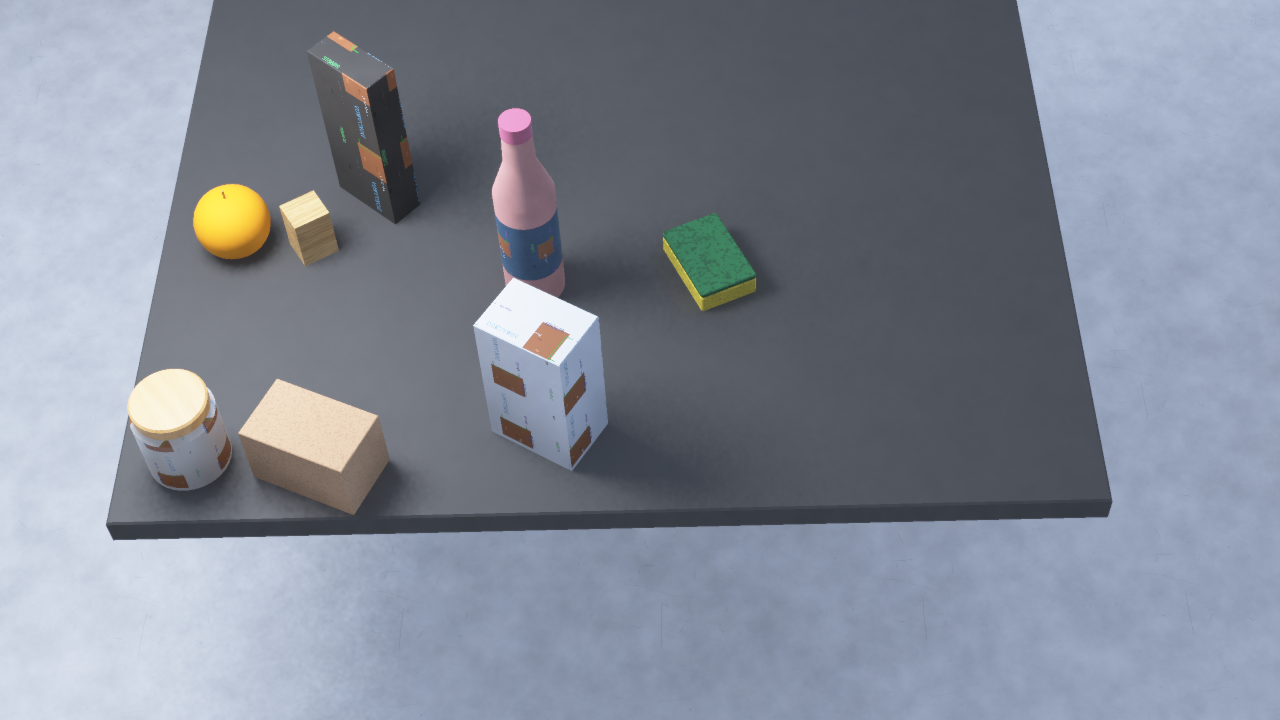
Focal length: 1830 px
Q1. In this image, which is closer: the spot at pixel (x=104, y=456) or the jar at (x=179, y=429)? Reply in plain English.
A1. Pretty sure it's the jar at (x=179, y=429).

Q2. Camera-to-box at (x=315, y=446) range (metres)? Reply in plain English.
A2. It's roughly 1.64 m from the lens.

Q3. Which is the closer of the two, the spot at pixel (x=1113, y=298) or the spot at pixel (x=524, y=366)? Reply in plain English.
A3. The spot at pixel (x=524, y=366) is nearer the lens.

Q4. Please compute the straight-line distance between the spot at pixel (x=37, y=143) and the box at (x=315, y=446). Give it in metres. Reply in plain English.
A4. I'd say 1.50 m.

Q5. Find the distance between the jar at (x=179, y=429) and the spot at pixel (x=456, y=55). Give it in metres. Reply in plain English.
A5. It comes to 0.62 m.

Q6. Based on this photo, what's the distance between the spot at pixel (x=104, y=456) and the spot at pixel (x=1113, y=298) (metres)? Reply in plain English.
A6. I'd say 1.45 m.

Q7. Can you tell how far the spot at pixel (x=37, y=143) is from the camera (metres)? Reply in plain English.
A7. I'd estimate 2.92 m.

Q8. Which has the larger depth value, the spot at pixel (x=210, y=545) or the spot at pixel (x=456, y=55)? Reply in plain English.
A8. That's the spot at pixel (x=210, y=545).

